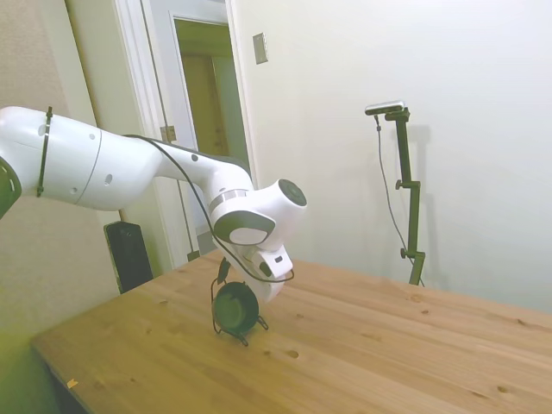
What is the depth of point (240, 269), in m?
0.756
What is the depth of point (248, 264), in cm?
73.8
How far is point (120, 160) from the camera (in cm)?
44.1
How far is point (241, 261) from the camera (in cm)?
74.6
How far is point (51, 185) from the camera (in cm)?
40.7
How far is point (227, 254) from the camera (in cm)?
77.2
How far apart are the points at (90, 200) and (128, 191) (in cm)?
4.7
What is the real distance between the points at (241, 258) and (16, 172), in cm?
45.0
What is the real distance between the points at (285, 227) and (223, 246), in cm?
20.0
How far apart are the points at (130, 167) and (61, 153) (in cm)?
7.9
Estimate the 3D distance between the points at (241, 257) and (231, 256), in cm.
3.0
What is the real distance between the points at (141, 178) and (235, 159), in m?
0.228
